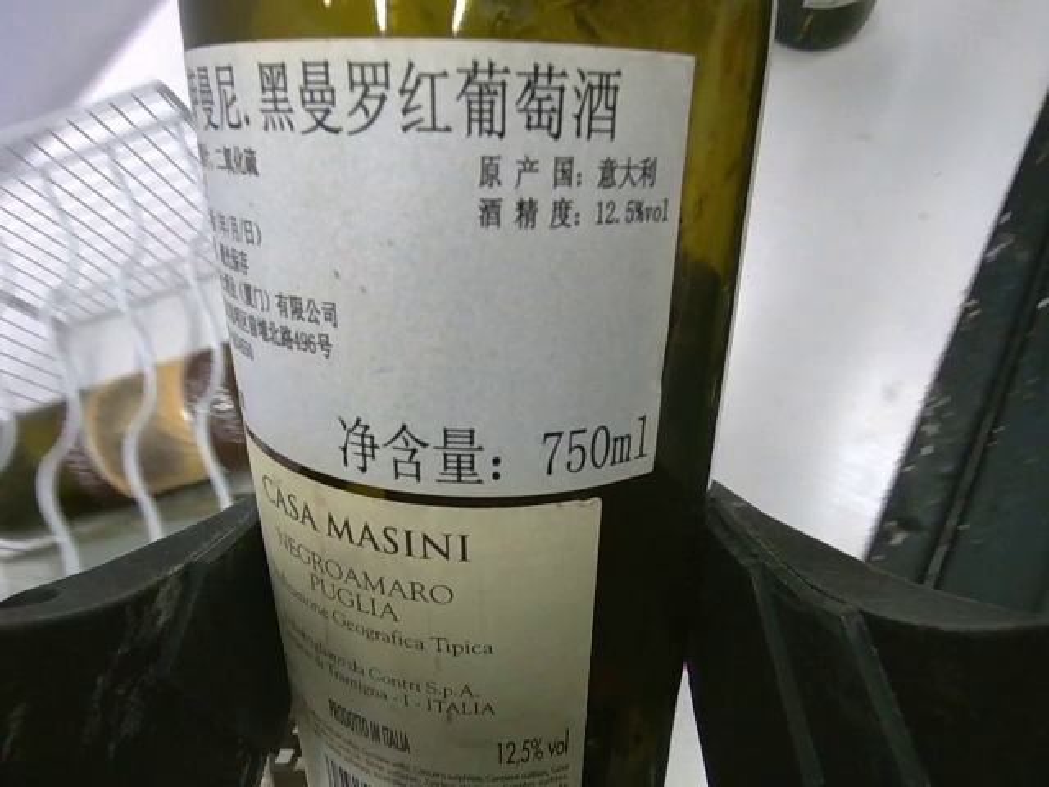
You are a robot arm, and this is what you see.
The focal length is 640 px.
Question: Taking the wine bottle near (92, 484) as the fixed target, in which direction, right or left, must the label travel within the frame?
Answer: left

Question: With an aperture of 0.1 meters, is the gripper too narrow for the label?
Answer: No.

Question: As the frame is displayed, does the label sit down or up from the wine bottle?
Answer: up

Question: to bring the label to the wine bottle, closer to camera or farther from camera?
Answer: farther

